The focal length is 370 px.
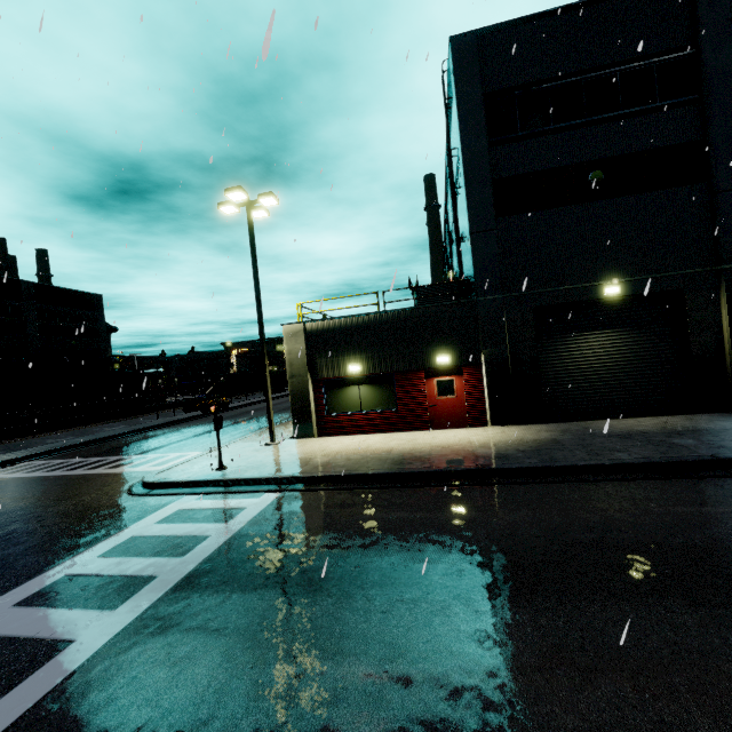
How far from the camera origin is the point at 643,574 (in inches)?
188

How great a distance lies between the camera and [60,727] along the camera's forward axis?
3434mm

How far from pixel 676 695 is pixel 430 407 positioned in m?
11.7

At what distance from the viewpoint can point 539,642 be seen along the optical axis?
12.7 ft

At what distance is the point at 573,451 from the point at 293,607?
8151mm

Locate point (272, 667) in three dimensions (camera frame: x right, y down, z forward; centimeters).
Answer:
(-99, 320, 389)

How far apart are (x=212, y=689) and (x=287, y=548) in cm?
281

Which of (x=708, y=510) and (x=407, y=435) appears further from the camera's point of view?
(x=407, y=435)

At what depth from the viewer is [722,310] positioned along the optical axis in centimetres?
1253

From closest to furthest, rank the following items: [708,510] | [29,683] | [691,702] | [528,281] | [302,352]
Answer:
1. [691,702]
2. [29,683]
3. [708,510]
4. [528,281]
5. [302,352]

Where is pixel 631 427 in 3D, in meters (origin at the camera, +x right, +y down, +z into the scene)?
(8.49, 1.95, 11.68)

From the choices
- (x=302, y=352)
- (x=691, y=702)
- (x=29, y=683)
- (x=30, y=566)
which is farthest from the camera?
(x=302, y=352)

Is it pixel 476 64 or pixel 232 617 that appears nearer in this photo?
pixel 232 617

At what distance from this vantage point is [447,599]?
15.4ft

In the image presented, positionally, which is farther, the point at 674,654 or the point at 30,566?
the point at 30,566

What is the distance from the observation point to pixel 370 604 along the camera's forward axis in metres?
4.75

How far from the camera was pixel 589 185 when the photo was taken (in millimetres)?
13312

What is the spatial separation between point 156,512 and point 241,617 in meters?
5.56

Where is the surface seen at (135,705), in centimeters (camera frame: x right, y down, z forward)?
(-227, 334, 360)

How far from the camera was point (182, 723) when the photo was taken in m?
3.35

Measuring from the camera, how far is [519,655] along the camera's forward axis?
371 centimetres

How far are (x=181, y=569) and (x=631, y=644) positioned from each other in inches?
249

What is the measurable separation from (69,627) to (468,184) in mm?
15881
